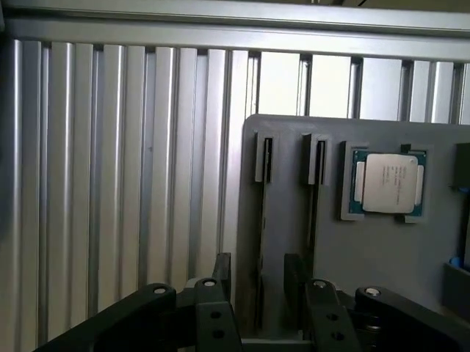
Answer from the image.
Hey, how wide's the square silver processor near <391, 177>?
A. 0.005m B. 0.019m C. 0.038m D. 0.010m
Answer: C
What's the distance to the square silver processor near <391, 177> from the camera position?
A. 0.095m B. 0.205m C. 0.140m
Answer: B
